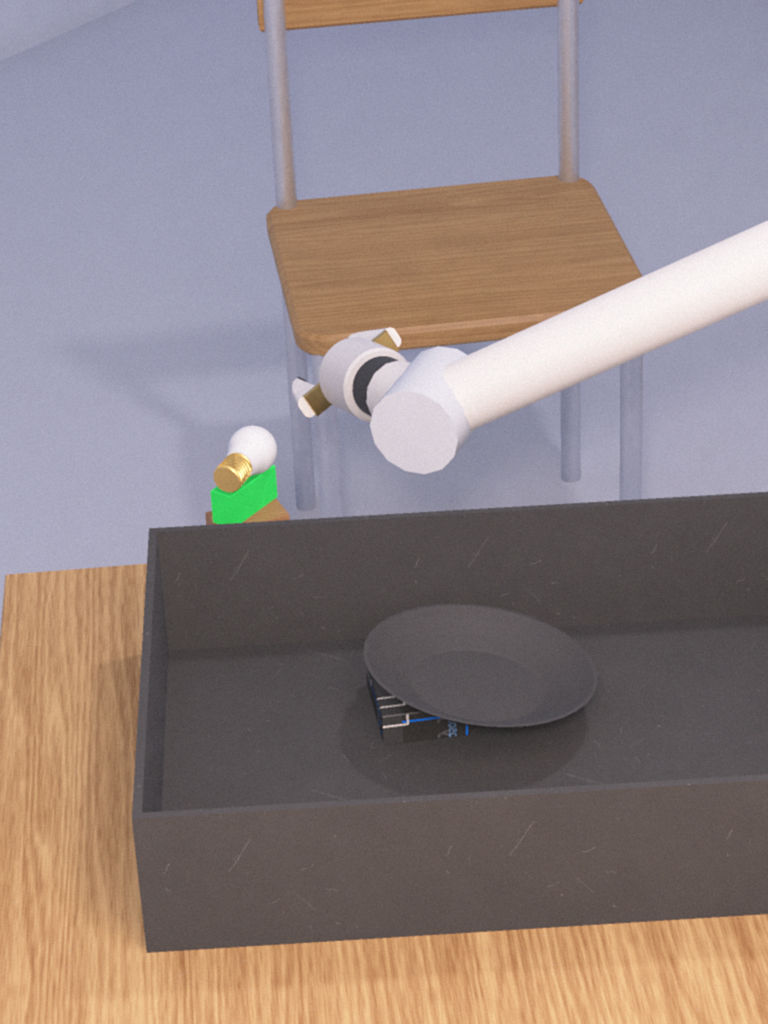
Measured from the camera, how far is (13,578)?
2355 millimetres

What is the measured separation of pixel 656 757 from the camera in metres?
2.075

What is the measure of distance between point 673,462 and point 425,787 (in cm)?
178.9

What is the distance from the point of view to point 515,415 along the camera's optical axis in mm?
3920

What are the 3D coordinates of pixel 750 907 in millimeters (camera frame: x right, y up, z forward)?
(265, -286, 1905)

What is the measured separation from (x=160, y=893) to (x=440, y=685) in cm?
33.9

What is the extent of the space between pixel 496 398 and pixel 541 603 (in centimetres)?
18.1

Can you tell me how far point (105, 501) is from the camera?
374.8cm

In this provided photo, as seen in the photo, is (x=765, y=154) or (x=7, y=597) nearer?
(x=7, y=597)

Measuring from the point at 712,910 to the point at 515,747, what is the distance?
0.253 m

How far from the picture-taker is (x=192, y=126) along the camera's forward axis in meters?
4.962

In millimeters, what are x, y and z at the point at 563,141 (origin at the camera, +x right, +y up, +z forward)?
(237, 489, 3481)

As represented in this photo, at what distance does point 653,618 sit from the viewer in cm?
224.4

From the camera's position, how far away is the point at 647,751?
2083 millimetres

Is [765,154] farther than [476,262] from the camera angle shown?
Yes

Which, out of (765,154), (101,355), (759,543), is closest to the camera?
(759,543)

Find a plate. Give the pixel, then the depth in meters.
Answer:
(480, 665), 2.145 meters

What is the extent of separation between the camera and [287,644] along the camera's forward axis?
88.10 inches

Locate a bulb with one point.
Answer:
(245,457)
